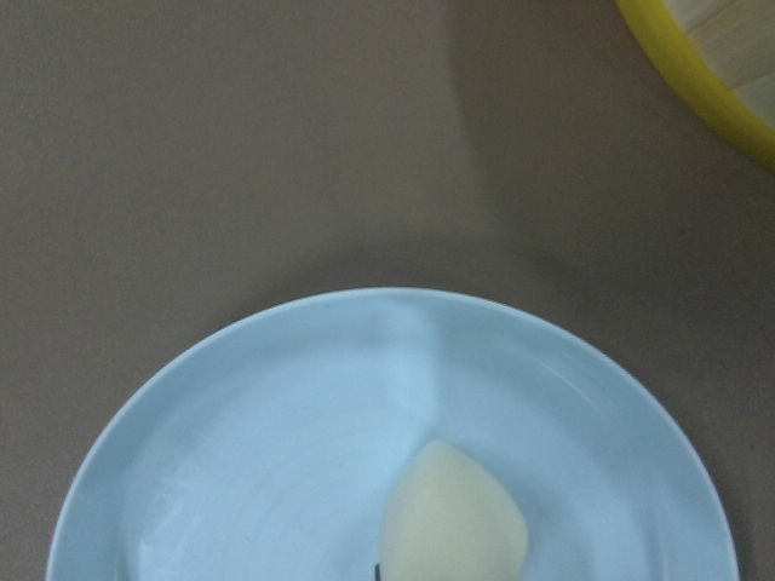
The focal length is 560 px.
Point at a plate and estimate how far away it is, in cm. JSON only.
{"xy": [241, 424], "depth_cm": 16.4}
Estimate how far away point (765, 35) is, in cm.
12.2
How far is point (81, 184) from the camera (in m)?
0.164
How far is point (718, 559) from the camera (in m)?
0.154
